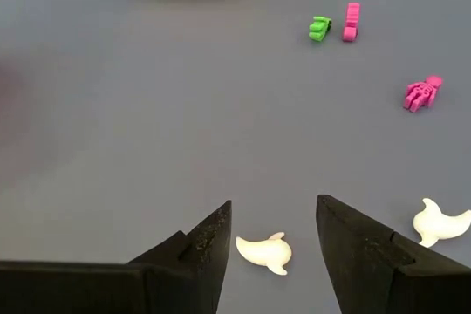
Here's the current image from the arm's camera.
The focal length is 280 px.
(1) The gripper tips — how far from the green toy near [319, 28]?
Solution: 20.8 cm
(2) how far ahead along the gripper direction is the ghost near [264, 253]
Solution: 2.6 cm
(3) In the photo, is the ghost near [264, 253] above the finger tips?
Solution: no
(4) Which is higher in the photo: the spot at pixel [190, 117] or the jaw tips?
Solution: the spot at pixel [190, 117]
